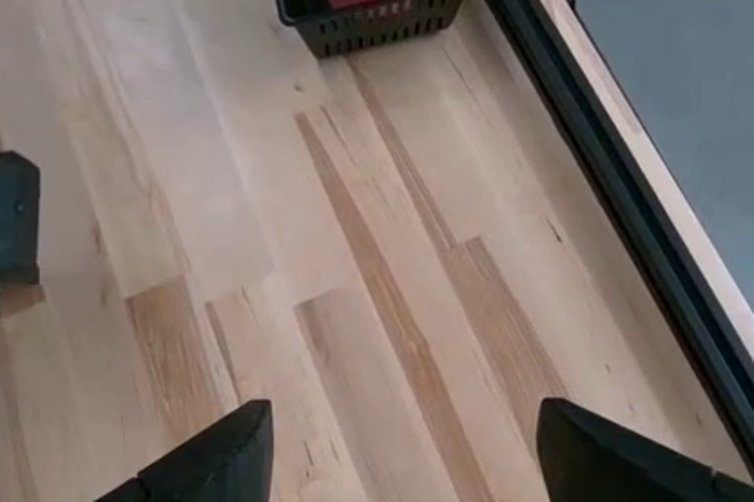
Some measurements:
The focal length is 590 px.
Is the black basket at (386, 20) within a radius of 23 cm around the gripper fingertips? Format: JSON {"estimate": false}
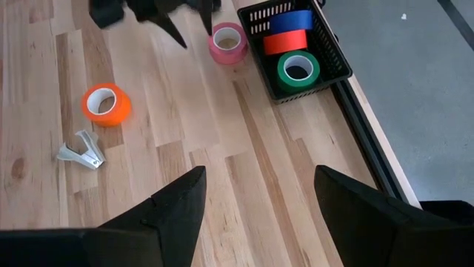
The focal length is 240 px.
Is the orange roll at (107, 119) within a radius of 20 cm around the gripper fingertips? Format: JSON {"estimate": false}
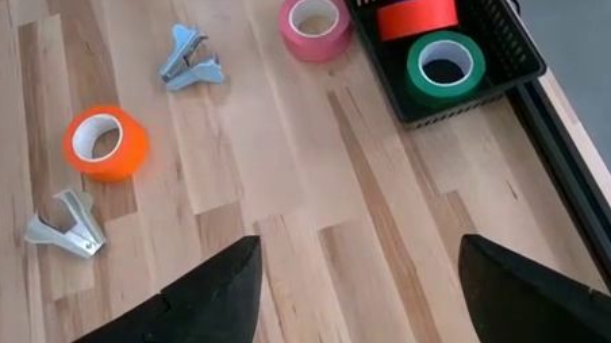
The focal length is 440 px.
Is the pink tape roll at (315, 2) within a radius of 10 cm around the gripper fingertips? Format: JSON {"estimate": false}
